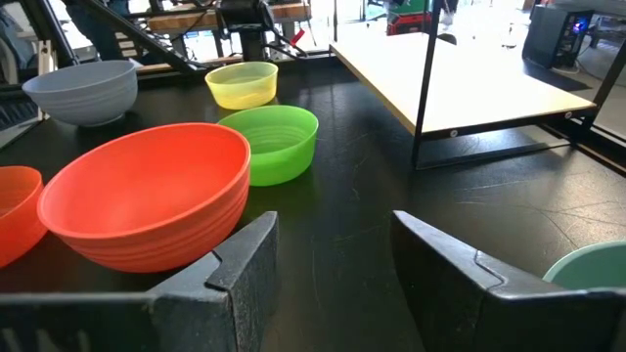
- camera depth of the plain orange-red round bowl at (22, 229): 27 centimeters
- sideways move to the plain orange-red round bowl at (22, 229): left: 26 centimeters
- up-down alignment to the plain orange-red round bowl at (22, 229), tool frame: down: 8 centimeters
